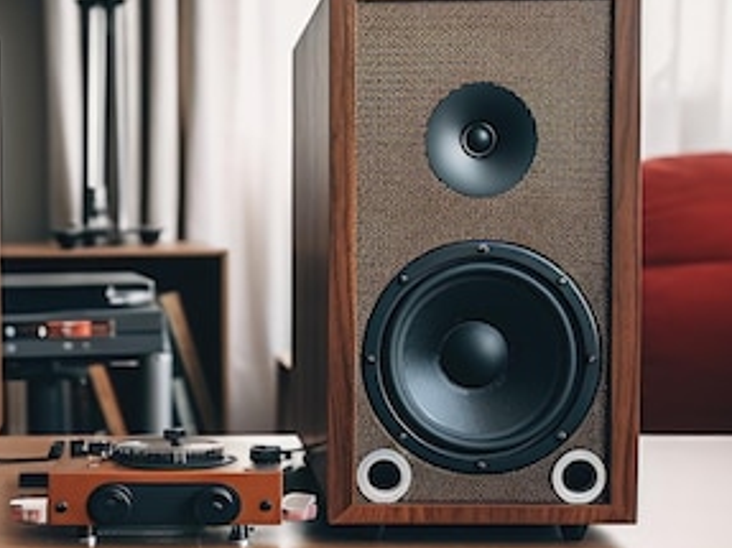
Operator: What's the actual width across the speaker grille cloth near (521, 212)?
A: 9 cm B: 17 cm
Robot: B
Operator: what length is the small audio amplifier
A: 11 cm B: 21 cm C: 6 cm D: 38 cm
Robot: B
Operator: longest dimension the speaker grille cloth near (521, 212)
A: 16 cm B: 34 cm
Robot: B
